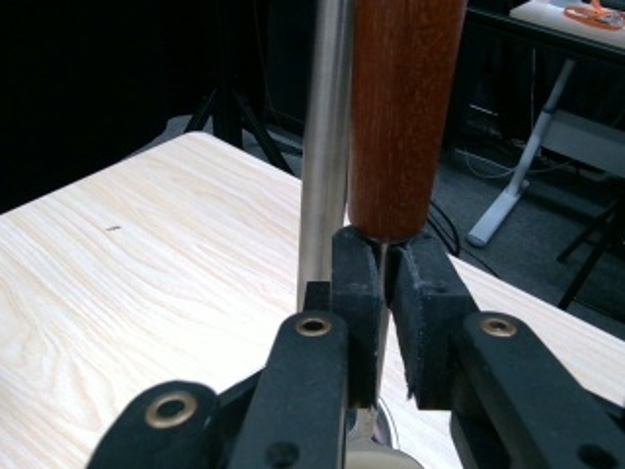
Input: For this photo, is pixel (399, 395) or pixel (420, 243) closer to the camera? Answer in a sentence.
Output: In this photo, of pixel (399, 395) and pixel (420, 243), the one closer to the camera is pixel (420, 243).
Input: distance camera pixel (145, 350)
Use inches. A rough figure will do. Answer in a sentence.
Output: Pixel (145, 350) appears at a camera distance of 15 in.
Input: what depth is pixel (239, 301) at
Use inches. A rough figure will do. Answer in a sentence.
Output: The estimated depth of pixel (239, 301) from the camera is 17 in.
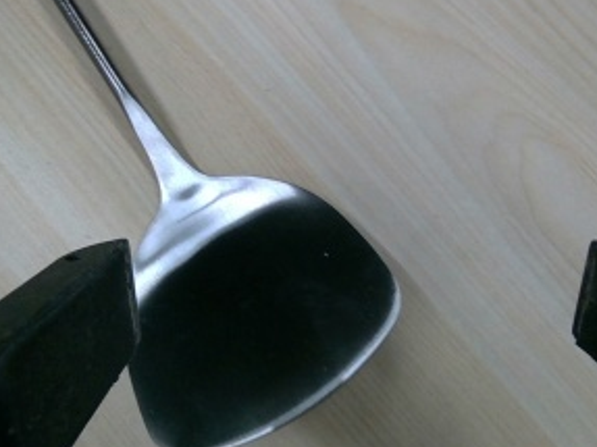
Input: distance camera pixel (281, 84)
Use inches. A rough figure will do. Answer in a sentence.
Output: Pixel (281, 84) appears at a camera distance of 7 in.
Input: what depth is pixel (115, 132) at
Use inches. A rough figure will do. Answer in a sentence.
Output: The estimated depth of pixel (115, 132) from the camera is 6 in.
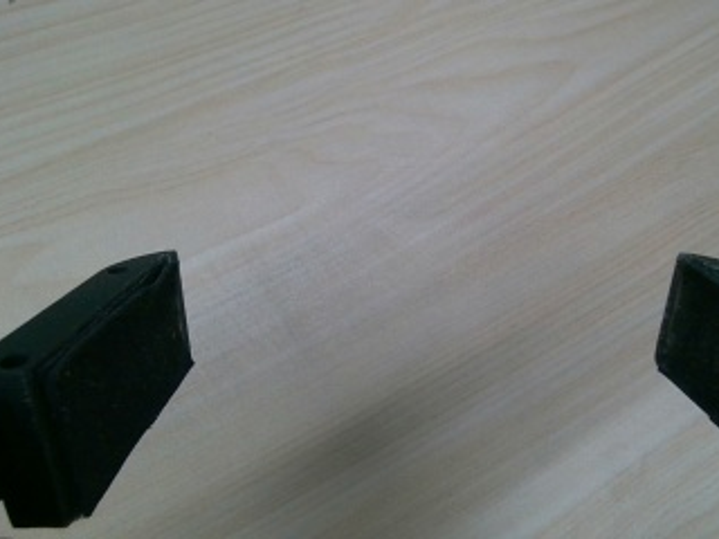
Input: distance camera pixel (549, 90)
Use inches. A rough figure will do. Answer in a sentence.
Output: Pixel (549, 90) appears at a camera distance of 8 in.
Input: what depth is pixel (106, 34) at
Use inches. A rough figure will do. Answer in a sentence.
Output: The estimated depth of pixel (106, 34) from the camera is 8 in.
